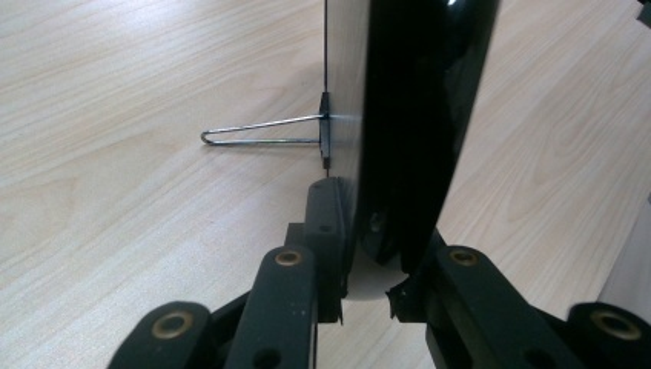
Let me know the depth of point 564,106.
28.5 centimetres
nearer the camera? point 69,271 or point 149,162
point 69,271
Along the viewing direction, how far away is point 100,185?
17.5 centimetres
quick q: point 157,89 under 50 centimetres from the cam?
yes
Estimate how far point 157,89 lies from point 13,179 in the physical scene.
8.7 centimetres
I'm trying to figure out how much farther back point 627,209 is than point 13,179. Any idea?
8.3 centimetres
